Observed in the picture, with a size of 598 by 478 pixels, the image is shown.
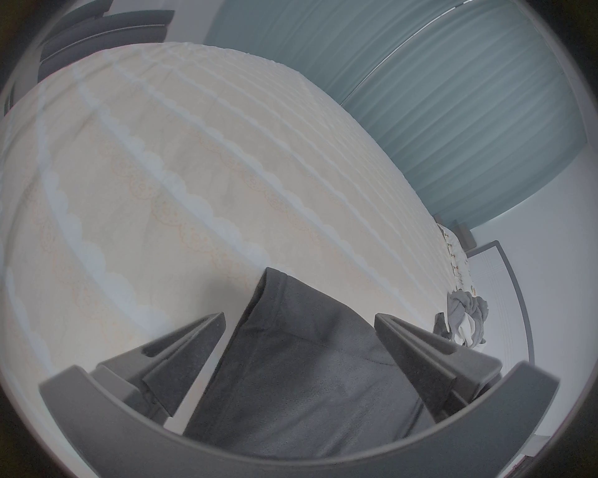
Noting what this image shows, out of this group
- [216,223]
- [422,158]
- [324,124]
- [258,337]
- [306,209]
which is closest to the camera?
[258,337]

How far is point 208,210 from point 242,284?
6.2 centimetres

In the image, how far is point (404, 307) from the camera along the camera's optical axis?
8.85 inches

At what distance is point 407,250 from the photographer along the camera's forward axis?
1.082ft

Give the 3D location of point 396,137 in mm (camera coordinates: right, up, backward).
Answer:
(781, 813, -1035)

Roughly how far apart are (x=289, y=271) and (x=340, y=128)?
1.695 feet

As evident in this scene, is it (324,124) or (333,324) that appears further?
(324,124)

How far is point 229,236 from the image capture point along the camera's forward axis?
0.116 m

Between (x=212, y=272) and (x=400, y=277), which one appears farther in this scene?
(x=400, y=277)

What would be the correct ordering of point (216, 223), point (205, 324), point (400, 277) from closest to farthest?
point (205, 324)
point (216, 223)
point (400, 277)

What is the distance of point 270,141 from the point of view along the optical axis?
19.7 cm

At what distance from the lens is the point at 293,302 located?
0.387 feet

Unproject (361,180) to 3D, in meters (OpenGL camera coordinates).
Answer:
(0.137, 0.127, -0.326)

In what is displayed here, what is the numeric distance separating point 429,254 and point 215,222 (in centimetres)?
64.8

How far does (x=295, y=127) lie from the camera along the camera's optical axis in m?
0.262

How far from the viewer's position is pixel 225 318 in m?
0.091

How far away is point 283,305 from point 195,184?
0.118 meters

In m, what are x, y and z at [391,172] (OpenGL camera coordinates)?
(0.424, 0.302, -0.640)

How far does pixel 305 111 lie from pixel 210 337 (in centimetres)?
46.6

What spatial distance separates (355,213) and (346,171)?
4.20 inches

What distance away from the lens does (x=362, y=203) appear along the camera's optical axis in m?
0.274

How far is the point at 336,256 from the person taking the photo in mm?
176

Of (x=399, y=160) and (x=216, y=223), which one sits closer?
(x=216, y=223)
